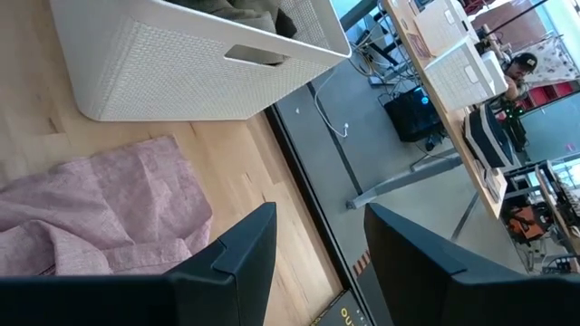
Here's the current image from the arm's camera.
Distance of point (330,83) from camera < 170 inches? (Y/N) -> Y
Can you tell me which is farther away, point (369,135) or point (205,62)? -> point (369,135)
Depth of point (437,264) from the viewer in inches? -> approximately 2.5 inches
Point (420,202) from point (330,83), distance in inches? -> approximately 62.9 inches
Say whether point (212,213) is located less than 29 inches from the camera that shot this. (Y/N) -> Y
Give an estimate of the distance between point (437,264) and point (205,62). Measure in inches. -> approximately 11.4 inches
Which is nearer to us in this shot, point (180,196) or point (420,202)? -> point (180,196)
